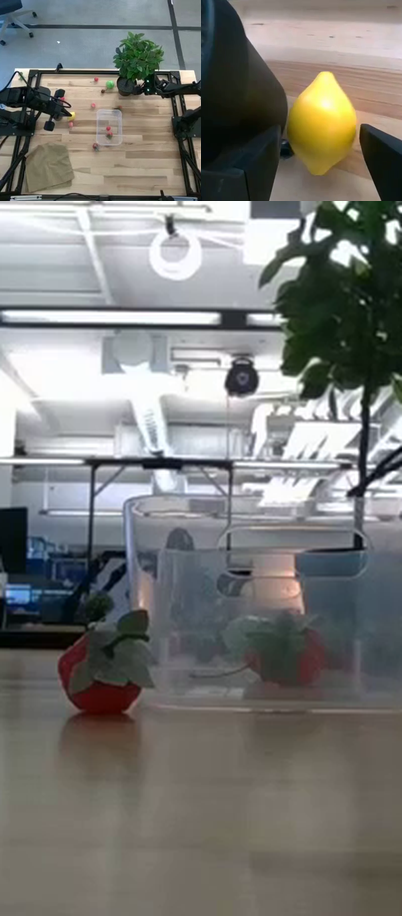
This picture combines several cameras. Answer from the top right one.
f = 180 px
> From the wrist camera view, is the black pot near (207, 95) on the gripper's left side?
yes
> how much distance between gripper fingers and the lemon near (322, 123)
1.4 cm
